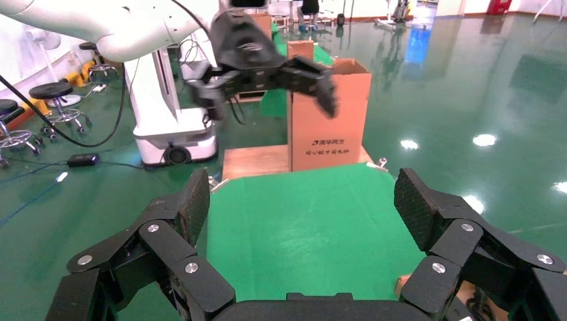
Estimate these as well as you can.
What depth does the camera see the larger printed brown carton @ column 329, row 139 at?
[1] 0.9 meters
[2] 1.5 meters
2

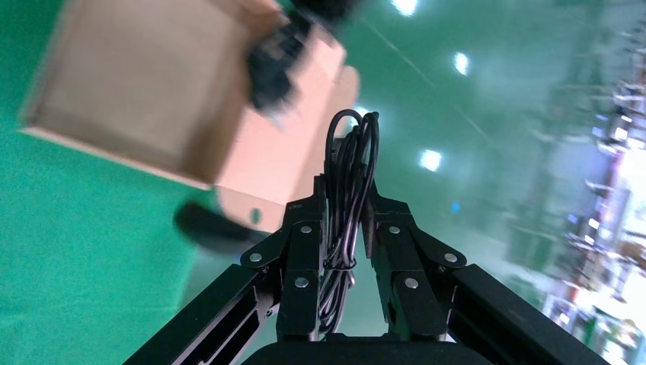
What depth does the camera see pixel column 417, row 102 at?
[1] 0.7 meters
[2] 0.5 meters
1

